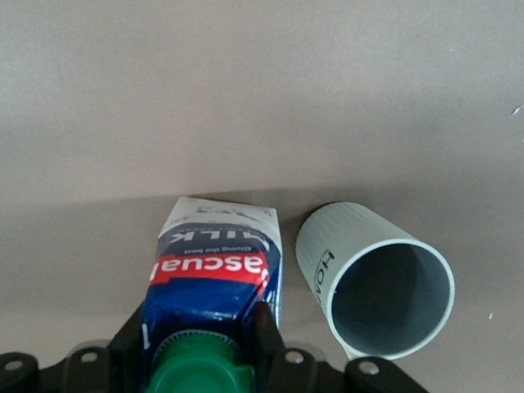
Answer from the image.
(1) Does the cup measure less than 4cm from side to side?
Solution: no
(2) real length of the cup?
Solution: My estimate is 11.7cm.
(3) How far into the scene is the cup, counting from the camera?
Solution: Its depth is about 30.2cm.
